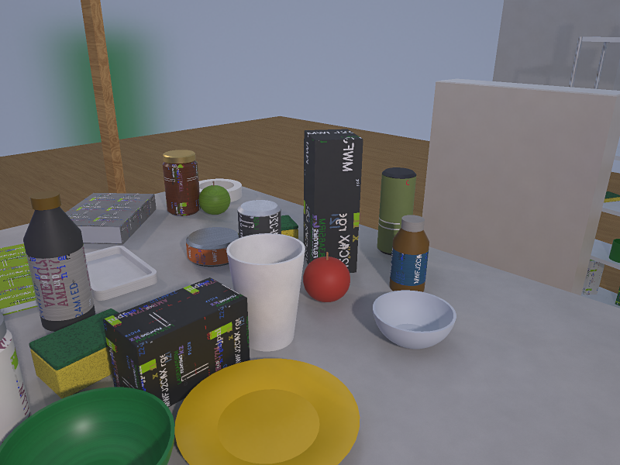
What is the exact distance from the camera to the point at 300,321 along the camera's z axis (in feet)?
2.021

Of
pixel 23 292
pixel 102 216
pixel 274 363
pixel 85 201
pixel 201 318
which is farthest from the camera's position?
pixel 85 201

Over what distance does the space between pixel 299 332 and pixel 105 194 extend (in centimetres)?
57.8

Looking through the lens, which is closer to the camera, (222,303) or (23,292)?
(222,303)

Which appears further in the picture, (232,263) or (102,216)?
(102,216)

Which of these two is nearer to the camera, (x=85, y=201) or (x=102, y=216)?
(x=102, y=216)

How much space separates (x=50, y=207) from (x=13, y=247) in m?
0.304

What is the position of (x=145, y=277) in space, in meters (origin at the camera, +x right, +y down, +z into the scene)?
(-0.229, 0.062, 0.691)

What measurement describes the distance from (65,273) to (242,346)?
0.738 feet

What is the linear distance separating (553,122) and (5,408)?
1.727 meters

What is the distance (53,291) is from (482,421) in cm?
47.9

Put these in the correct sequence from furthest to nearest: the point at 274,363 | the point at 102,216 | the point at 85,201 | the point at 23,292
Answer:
the point at 85,201, the point at 102,216, the point at 23,292, the point at 274,363

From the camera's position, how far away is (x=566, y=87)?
1.709m

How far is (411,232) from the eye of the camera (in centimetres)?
65.5

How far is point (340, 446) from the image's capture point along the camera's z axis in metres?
0.414

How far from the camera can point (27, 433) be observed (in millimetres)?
391

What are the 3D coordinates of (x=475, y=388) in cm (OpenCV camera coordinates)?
(16.7, 15.8, 50.2)

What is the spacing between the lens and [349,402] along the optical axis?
46.1 cm

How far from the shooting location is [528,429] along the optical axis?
17.74 inches

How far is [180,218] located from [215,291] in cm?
46.6

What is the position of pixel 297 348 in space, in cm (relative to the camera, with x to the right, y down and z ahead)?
(-1.5, 13.1, 56.3)

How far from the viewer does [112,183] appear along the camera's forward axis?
2472 mm

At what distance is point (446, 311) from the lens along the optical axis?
584 millimetres
